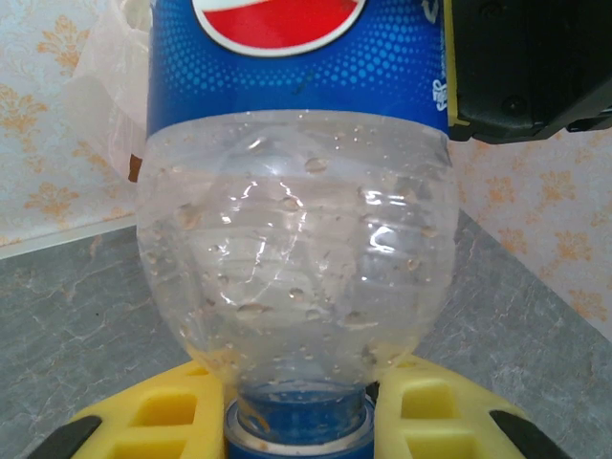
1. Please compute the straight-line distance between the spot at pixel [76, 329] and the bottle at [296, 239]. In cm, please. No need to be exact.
around 43 centimeters
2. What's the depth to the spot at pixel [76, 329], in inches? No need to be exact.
around 16 inches
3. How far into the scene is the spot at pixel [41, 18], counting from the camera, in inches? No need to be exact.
around 14 inches
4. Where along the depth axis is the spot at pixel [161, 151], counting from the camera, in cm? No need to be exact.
around 7 centimeters
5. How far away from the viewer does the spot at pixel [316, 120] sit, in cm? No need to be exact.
around 6 centimeters
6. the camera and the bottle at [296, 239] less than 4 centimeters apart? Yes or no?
no
